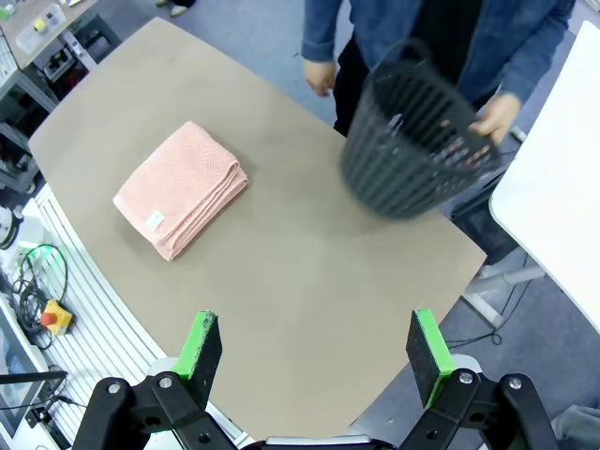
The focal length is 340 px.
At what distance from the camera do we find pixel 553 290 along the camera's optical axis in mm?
1432

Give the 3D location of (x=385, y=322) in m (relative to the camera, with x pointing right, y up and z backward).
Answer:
(0.163, -0.177, -0.626)

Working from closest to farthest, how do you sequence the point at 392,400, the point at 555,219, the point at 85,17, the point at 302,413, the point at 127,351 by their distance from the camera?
the point at 302,413
the point at 555,219
the point at 127,351
the point at 392,400
the point at 85,17

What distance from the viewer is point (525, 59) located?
0.51m

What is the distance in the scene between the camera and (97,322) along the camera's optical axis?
803 millimetres

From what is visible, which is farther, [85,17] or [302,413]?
[85,17]

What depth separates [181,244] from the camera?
0.67 m

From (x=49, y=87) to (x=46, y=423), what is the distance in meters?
2.10

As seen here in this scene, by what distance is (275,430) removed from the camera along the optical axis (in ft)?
1.92

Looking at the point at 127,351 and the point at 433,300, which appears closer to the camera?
the point at 433,300

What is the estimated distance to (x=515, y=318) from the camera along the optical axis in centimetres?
142.3

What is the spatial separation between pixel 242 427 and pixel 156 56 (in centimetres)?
98.8

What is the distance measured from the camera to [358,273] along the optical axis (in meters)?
0.66

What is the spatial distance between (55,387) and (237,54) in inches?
78.43

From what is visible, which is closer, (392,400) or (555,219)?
(555,219)

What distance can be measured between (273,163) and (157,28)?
0.66m

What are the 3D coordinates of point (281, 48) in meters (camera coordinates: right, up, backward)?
(-0.120, 1.138, -1.908)

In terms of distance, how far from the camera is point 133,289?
67.5 cm

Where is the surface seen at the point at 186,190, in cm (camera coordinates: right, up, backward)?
(-23.5, 8.2, -66.5)

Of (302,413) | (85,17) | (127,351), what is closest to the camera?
(302,413)

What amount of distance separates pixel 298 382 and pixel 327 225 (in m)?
0.32

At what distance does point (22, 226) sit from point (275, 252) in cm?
79.6

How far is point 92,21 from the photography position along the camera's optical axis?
166.0 centimetres
